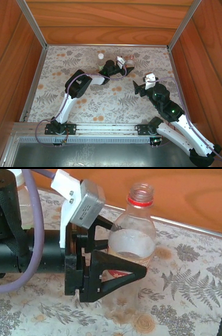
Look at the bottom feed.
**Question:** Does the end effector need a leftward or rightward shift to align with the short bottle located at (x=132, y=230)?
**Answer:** right

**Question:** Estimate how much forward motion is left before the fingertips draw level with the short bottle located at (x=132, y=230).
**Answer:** 20.2 cm

